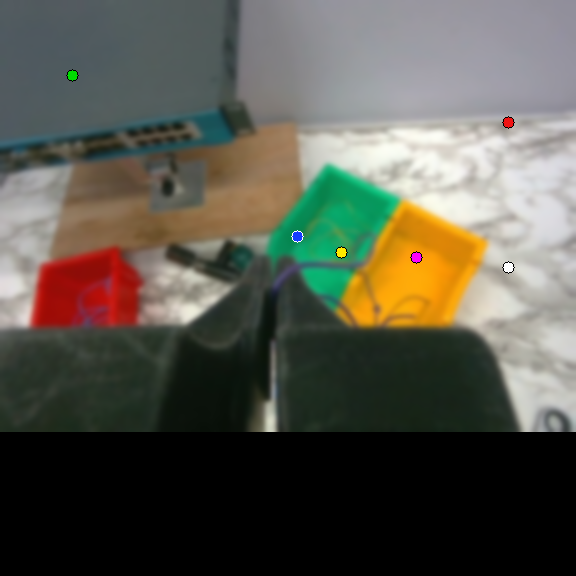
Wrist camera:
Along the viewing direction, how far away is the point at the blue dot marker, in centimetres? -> around 53.3 centimeters
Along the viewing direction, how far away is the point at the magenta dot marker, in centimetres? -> around 51.8 centimeters
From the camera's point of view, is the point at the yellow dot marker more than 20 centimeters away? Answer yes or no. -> yes
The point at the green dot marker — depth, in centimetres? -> around 32.7 centimeters
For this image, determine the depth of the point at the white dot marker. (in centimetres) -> around 49.8 centimeters
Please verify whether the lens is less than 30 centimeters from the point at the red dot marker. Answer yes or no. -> no
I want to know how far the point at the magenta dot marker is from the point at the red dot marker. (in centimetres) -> around 31.8 centimeters
